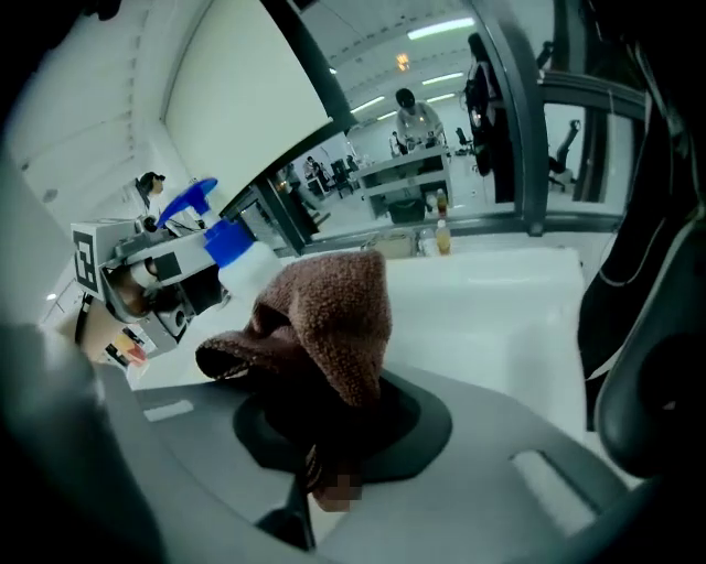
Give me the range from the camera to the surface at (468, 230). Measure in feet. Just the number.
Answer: 2.6
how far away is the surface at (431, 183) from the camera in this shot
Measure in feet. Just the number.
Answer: 5.1
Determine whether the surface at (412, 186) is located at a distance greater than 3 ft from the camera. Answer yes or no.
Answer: Yes
